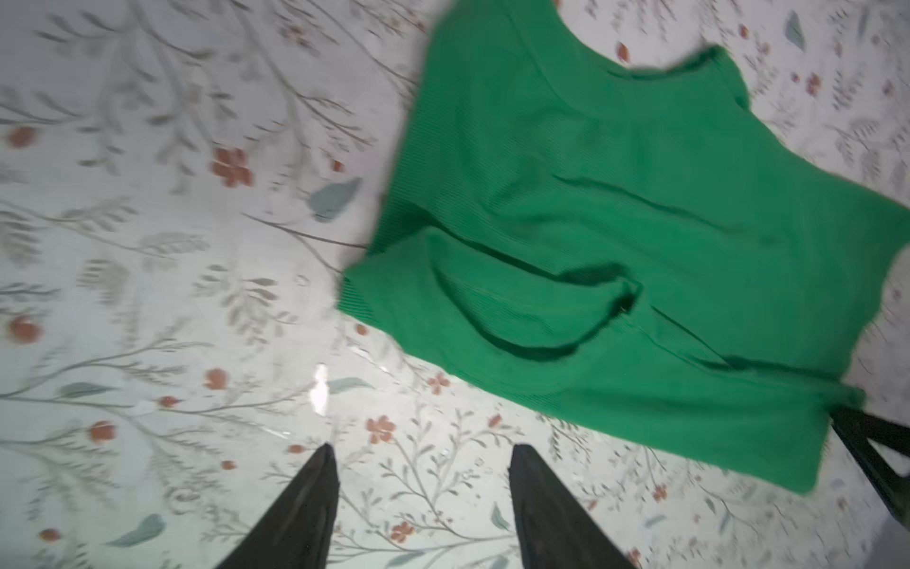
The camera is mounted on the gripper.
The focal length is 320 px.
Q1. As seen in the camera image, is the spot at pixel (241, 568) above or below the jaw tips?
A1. The spot at pixel (241, 568) appears below the jaw tips in the camera image.

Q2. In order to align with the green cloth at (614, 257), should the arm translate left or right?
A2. Pretty sure it's right.

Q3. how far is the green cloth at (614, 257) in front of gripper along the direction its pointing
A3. 14.9 centimeters along the approach axis.

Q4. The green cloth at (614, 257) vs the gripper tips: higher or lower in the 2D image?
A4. The green cloth at (614, 257) is higher in the 2D image.

